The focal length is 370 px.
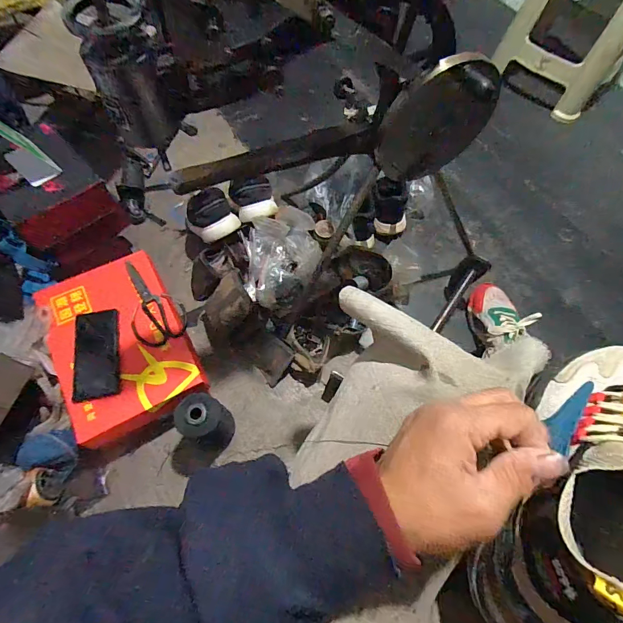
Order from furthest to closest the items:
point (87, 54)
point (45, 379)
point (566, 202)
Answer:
point (566, 202)
point (45, 379)
point (87, 54)

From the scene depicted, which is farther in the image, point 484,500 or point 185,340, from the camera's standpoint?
point 185,340

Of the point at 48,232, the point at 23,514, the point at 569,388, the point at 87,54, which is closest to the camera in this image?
the point at 87,54

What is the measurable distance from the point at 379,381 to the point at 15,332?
26.14 inches

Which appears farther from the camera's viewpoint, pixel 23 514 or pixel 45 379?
pixel 45 379

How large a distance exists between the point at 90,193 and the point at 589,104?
1.34 meters

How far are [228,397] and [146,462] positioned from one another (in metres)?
0.19

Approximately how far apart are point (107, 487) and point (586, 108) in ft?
4.97

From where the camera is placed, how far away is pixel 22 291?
68.0cm

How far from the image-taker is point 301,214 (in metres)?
0.82

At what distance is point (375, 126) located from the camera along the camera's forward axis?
1.651ft

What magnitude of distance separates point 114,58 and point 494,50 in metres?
1.15

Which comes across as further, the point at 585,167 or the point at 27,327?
the point at 585,167

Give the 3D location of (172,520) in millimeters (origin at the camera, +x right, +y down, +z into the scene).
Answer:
(-104, 156, 279)

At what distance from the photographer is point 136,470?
698 millimetres

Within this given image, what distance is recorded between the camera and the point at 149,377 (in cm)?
66.2

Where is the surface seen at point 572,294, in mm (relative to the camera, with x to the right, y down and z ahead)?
(701, -47, 1004)

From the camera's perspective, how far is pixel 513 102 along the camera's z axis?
110.2 centimetres

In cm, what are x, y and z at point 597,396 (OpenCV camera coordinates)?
(25.8, 7.7, 33.7)

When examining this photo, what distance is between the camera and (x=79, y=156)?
77.1cm

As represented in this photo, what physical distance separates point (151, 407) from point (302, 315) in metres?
0.33

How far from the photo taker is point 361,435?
33.2 centimetres

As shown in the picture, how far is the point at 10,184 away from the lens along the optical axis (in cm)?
65.2
